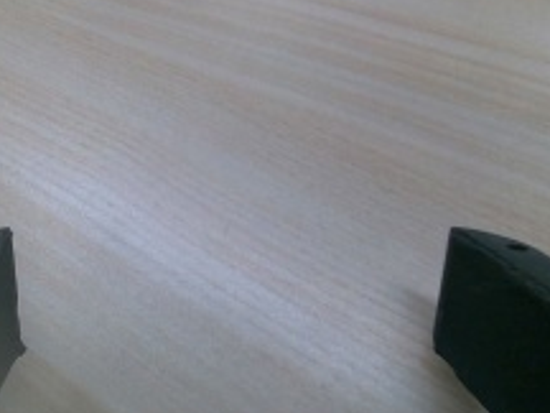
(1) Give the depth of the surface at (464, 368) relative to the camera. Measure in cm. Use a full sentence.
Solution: Seen from the camera, the surface at (464, 368) lies at a depth of 9.0 centimeters.
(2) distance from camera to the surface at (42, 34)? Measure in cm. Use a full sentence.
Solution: The distance between the lens and the surface at (42, 34) is 15.8 centimeters.
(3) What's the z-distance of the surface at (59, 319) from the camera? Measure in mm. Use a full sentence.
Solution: The surface at (59, 319) is at a depth of 118 millimeters.
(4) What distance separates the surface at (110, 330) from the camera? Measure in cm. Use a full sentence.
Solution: The range from the camera to the surface at (110, 330) is 11.7 centimeters.
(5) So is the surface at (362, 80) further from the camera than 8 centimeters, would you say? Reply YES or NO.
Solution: YES.
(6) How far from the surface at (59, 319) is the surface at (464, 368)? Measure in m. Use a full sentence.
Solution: In the real scene, the surface at (464, 368) and the surface at (59, 319) are separated by 0.082 meters, point to point.
